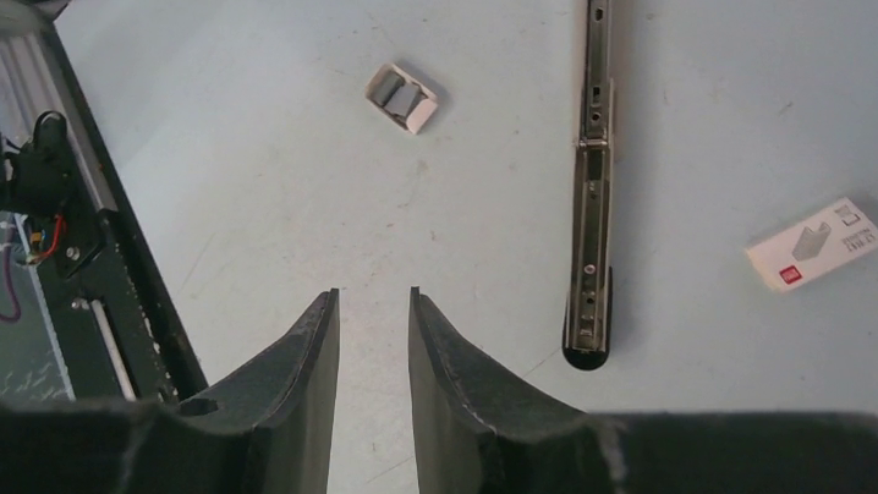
Input: Is the tool tip left of the small white box at (837, 235)?
Output: yes
Input: Depth reading at the small white box at (837, 235) in inches? Leave out the unit.
Output: 11.0
